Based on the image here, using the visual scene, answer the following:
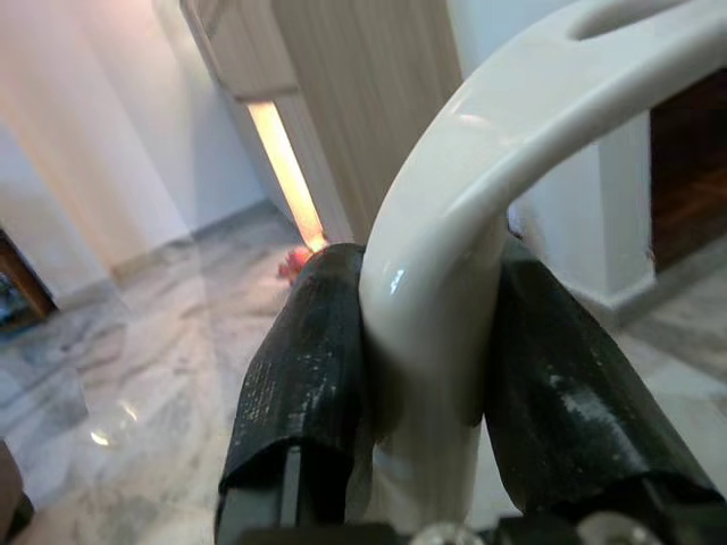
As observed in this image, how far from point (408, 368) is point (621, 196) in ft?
3.644

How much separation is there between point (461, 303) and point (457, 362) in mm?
10

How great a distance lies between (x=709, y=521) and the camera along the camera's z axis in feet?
0.237

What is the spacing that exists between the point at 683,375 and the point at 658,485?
1.149 metres

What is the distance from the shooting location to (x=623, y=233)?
1056 mm

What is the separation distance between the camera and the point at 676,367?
1.022 m

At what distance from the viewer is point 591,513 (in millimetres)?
81

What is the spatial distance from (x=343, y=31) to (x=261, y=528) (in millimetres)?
1171

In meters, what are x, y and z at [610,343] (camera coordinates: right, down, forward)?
(0.034, 0.011, 0.064)

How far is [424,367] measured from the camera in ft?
0.220

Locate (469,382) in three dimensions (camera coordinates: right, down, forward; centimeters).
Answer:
(1.6, 1.8, 7.0)

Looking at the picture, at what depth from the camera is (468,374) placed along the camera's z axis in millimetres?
69

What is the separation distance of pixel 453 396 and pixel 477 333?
0.013 meters

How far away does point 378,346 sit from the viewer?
6.8cm

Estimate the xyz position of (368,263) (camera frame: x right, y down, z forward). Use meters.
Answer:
(0.000, 0.000, 0.069)

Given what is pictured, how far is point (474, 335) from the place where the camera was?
0.213 ft

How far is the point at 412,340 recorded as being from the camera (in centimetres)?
6.5
